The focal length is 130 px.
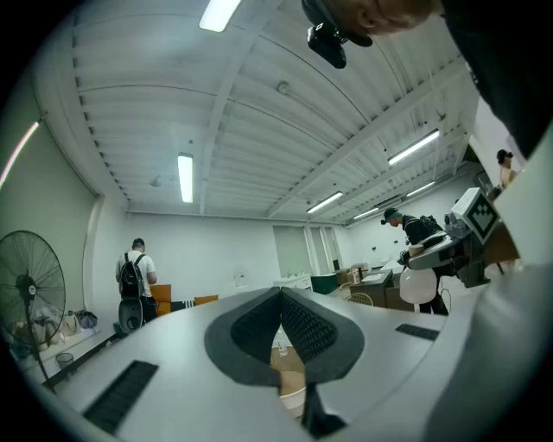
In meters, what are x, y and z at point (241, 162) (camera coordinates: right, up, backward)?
(-0.634, 1.000, -2.019)

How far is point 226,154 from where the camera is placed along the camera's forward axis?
1793mm

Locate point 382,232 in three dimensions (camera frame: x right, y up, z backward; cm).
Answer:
(467.7, -46.4, -504.7)

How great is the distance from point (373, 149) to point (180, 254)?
4.72 meters

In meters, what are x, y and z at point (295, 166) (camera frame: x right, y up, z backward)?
(0.290, 1.056, -2.316)

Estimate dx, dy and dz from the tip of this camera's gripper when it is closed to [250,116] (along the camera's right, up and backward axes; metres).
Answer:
(-0.360, 1.333, -1.181)

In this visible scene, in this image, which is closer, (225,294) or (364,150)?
(364,150)

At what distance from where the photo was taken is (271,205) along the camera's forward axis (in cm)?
378.5

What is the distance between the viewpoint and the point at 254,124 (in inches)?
55.66

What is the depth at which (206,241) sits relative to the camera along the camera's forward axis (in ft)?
9.99

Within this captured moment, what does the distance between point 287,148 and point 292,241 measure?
3.31m

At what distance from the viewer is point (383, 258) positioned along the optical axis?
4925 mm

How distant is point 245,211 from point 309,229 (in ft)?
8.79

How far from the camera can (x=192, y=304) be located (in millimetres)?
2283

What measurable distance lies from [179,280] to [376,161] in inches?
202.35

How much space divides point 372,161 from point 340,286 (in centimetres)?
410.5

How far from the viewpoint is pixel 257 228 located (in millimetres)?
3960

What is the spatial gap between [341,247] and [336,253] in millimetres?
396

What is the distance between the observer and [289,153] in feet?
6.54

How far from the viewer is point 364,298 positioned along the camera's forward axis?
3.906ft

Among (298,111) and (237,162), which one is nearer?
(298,111)

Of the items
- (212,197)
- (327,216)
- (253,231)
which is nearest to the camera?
(212,197)

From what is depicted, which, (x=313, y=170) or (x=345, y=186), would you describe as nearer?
(x=313, y=170)

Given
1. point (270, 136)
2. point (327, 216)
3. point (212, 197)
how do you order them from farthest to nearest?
point (327, 216) → point (212, 197) → point (270, 136)

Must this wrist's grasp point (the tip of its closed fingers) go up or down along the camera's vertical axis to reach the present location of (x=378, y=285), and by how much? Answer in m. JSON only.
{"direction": "down", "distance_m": 0.711}

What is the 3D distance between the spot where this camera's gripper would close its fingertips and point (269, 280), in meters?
3.80

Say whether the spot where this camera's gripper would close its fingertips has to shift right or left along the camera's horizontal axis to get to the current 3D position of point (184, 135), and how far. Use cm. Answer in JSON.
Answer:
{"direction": "left", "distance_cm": 124.4}
